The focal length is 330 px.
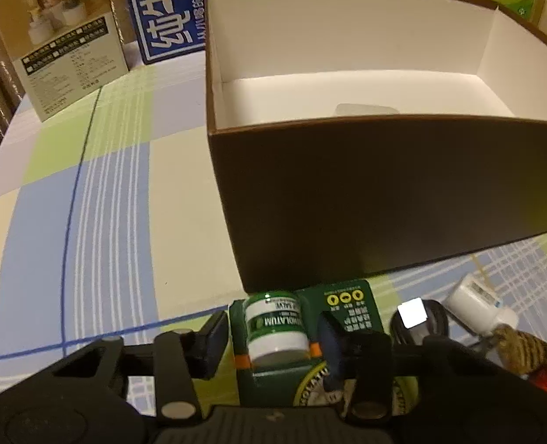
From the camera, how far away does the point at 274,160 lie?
0.104 m

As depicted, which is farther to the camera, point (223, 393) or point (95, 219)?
point (95, 219)

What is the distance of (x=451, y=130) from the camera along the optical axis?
10.2cm

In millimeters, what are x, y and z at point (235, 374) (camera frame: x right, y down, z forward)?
(-21, 83, 163)

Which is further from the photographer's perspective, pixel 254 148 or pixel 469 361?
pixel 254 148

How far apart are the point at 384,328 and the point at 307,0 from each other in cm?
29.1

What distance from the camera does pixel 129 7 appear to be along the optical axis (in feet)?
0.969

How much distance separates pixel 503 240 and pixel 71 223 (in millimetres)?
330

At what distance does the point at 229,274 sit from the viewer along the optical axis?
19.9cm

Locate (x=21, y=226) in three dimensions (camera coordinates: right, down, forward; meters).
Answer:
(-0.221, 0.001, 0.224)

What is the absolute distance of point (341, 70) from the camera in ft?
1.090

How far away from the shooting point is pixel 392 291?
0.622 ft

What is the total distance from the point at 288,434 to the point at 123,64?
1.407 feet

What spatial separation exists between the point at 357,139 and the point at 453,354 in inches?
2.90

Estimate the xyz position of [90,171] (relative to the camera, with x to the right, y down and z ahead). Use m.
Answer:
(-0.164, -0.047, 0.258)

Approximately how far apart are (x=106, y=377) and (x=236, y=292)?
0.413ft

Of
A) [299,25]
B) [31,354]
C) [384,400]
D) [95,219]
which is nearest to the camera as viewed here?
[384,400]

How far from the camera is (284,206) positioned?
0.407ft

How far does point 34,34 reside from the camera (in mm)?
238

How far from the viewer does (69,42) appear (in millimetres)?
277

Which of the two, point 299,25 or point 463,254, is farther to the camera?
point 299,25

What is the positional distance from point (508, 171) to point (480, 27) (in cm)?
30.0

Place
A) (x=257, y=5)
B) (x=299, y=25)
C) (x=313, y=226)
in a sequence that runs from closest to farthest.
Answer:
1. (x=313, y=226)
2. (x=257, y=5)
3. (x=299, y=25)
